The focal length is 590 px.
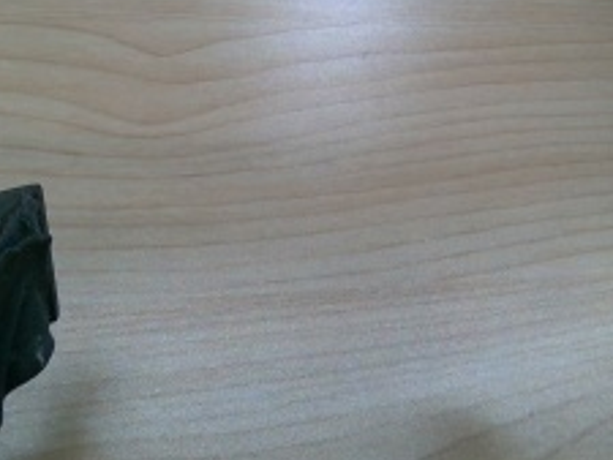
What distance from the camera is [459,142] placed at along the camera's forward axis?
0.158m

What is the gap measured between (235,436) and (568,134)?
0.400ft

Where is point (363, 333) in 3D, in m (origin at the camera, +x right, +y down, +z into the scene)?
(0.012, 0.021, 0.124)

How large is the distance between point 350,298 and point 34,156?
0.080 m

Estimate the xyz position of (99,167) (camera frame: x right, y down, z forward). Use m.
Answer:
(-0.049, -0.015, 0.136)

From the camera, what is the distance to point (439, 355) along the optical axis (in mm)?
125

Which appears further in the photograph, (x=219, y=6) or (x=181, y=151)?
(x=219, y=6)

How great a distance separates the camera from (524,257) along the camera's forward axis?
0.142m

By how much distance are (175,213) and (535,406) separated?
0.085m

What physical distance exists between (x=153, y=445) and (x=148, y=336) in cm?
2.1

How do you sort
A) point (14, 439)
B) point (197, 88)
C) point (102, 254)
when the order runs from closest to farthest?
point (14, 439) < point (102, 254) < point (197, 88)

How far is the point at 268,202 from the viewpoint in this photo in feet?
0.453

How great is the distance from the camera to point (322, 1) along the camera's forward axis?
0.601 ft

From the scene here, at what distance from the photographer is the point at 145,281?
123 mm

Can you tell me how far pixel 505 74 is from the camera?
17.7cm

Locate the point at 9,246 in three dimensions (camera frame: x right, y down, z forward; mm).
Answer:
(-38, 2, 75)

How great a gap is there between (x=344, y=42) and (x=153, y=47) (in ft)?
0.183

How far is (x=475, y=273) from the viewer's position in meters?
0.137

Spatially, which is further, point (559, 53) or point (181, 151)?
point (559, 53)

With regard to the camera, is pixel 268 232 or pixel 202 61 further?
pixel 202 61

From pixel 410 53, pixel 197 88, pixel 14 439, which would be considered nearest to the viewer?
pixel 14 439

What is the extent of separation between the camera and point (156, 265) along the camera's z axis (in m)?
0.125

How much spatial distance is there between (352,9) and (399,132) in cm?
5.1
